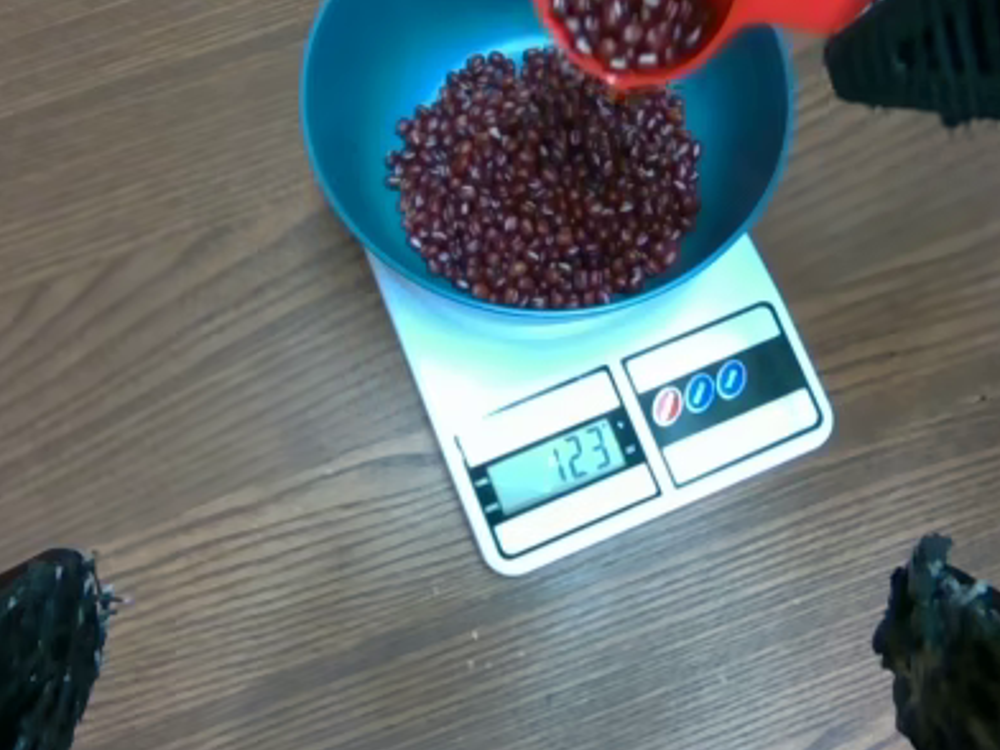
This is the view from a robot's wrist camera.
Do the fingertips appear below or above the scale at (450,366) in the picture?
below

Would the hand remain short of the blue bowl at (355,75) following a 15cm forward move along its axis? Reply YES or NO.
YES

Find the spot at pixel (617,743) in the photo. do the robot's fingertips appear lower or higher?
higher

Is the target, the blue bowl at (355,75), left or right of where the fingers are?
left

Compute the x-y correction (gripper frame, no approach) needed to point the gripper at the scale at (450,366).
2.3cm left, 9.7cm down

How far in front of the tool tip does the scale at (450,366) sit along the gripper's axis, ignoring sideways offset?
22.0cm

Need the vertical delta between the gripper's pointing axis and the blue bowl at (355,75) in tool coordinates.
1.3cm up

